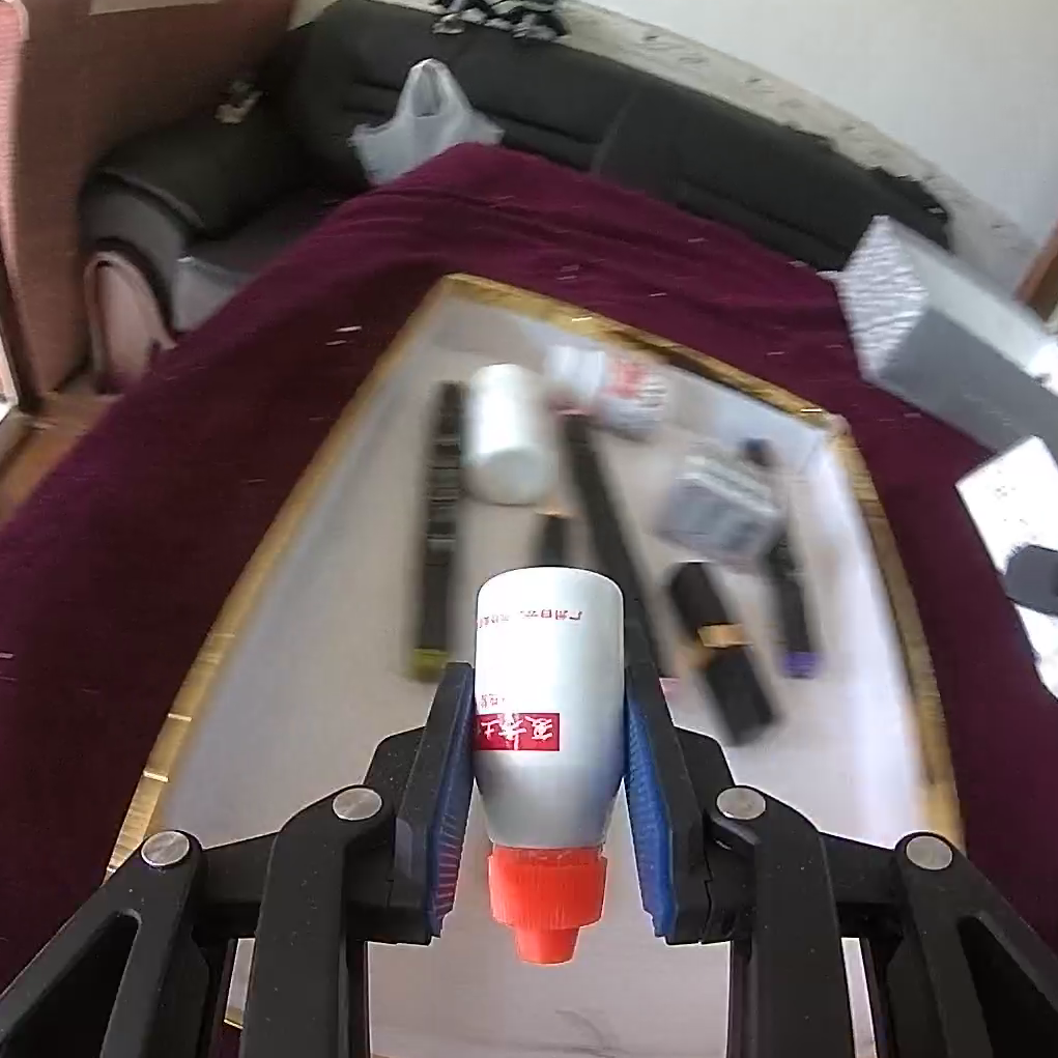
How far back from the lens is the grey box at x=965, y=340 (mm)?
approximately 426 mm
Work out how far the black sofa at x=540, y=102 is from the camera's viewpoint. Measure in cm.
approximately 119.3 cm
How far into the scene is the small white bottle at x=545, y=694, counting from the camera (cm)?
approximately 9.8 cm
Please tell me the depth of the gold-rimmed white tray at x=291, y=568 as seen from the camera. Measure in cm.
approximately 17.3 cm
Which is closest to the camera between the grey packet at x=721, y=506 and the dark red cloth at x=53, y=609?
the dark red cloth
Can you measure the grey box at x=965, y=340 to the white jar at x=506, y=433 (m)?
approximately 0.430 m
